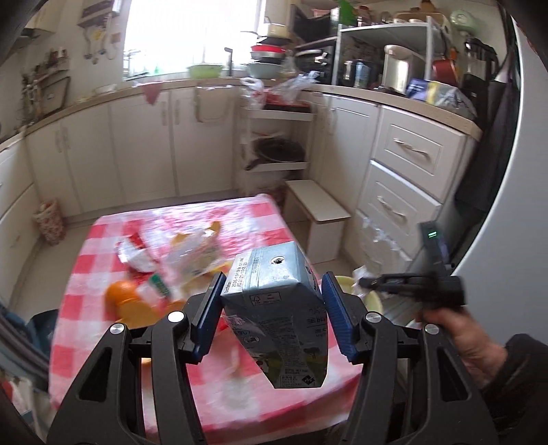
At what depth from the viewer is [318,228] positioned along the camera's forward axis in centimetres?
86.5

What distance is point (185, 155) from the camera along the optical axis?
110.7 cm

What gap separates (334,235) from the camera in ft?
3.03

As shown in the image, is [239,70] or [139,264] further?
[239,70]

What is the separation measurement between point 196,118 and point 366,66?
2.975 ft

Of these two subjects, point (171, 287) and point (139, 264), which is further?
point (139, 264)

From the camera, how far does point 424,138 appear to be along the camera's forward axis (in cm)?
47.5

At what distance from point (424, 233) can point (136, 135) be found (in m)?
1.29

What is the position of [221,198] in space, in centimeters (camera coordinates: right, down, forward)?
(-32.8, -15.3, 131.3)

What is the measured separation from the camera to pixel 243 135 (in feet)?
3.37

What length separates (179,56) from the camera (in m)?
1.14

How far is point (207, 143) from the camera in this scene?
1115 mm

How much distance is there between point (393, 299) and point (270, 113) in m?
1.05

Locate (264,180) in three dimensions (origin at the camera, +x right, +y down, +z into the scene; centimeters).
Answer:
(-4.2, -23.1, 115.9)

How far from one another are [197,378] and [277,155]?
108.7 centimetres

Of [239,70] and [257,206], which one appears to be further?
[239,70]

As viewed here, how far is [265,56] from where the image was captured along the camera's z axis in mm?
1104

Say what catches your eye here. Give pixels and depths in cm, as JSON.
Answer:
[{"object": "crumpled grey drink carton", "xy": [277, 308], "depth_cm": 9.7}, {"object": "red-checked worktop", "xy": [103, 240], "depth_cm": 38.2}]
